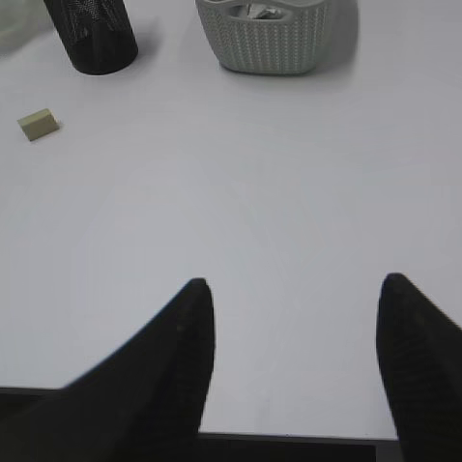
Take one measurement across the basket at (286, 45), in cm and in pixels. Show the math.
Physical size: about 12.9 cm
Edge pixels: (207, 37), (329, 37)
Apparent size = 329 - 207 = 122 px
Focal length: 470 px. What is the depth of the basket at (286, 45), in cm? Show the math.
Distance = focal length * physical size / apparent size = 470 * 12.9 / 122 = 49.7 cm
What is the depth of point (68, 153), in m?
0.46
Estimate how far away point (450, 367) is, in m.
0.08
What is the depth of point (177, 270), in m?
0.38
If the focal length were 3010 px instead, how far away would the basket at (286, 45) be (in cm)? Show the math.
Distance = focal length * physical size / apparent size = 3010 * 12.9 / 122 = 318.3 cm
